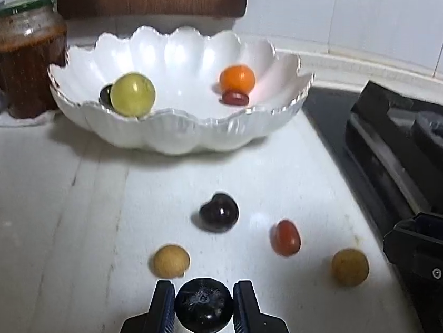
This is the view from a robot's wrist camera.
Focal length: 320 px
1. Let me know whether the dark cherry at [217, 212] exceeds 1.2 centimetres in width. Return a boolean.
true
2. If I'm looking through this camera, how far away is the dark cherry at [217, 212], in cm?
approx. 22.8 centimetres
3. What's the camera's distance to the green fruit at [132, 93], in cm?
approx. 31.2 centimetres
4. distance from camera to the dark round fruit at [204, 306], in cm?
approx. 11.4 centimetres
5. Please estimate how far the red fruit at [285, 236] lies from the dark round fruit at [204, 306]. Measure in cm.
approx. 12.5 centimetres
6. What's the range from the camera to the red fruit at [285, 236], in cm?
approx. 22.4 centimetres
